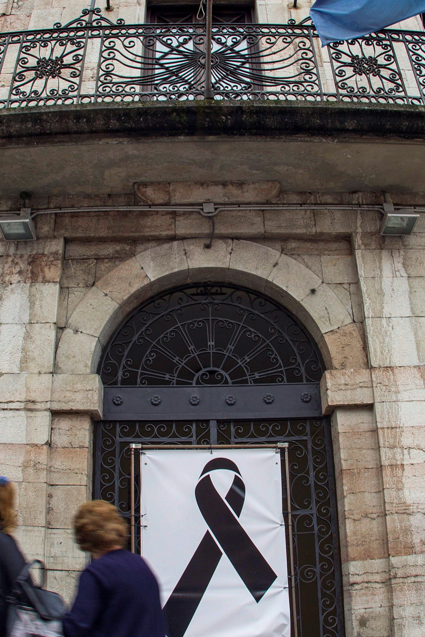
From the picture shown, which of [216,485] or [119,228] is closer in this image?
[216,485]

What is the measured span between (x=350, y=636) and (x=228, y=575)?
3.83ft

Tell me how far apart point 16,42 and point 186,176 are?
266cm

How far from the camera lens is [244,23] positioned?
7.81m

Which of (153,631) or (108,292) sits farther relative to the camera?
(108,292)

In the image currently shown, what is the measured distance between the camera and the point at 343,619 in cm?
531

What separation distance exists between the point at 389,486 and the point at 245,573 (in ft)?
4.90

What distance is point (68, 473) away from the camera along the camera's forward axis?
5420mm

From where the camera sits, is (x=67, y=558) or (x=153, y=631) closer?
(x=153, y=631)

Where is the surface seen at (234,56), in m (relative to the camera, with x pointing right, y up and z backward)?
(0.22, 2.75, -6.28)

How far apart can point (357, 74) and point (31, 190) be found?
12.2ft

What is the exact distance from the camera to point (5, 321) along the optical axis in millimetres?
5855

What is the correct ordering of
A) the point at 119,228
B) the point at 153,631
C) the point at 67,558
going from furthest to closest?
the point at 119,228
the point at 67,558
the point at 153,631

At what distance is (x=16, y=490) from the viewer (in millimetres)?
5306

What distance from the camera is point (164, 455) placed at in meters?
5.30

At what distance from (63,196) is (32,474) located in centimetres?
292

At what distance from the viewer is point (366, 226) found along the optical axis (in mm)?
6296

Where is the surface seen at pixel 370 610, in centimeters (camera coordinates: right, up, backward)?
(135, -250, -510)

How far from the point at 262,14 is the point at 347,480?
5.93m

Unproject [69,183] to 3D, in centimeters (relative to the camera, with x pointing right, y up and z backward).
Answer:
(-150, 142, -619)

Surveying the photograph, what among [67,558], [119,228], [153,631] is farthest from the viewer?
[119,228]

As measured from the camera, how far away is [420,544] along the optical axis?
5225 mm

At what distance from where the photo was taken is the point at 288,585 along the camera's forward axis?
5.11 meters
